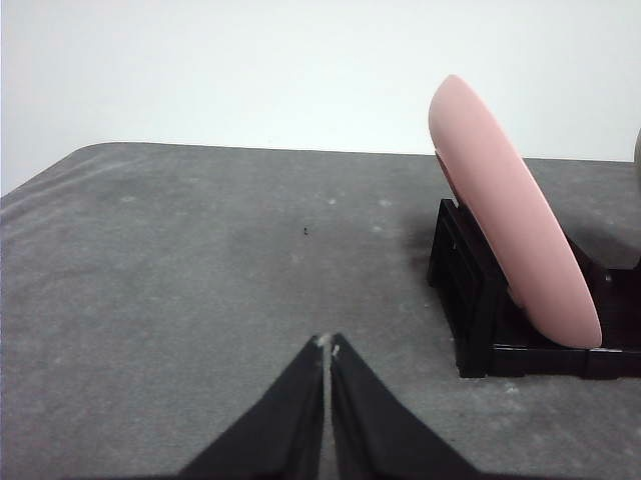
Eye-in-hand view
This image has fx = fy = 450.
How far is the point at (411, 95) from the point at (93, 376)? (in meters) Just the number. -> 0.563
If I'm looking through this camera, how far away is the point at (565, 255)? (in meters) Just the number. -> 0.220
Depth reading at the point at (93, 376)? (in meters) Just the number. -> 0.291
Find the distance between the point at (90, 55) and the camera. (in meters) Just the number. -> 0.653
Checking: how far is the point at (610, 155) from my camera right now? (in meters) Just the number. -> 0.724
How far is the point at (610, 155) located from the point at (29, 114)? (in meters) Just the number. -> 0.902
